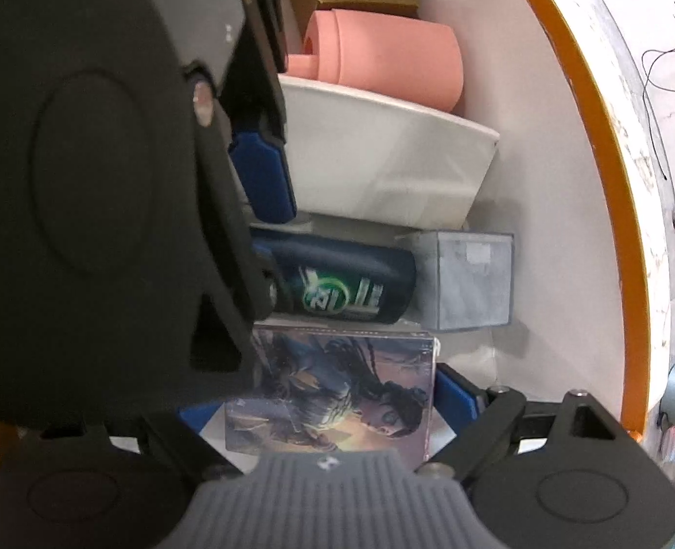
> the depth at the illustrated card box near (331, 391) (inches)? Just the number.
5.0
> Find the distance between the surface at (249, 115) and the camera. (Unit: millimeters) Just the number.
112
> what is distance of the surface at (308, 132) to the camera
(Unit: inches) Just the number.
6.0
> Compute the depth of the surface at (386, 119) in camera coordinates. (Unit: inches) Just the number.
6.1
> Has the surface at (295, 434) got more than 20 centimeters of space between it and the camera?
no
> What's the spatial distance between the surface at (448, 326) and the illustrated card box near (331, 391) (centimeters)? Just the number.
8.0
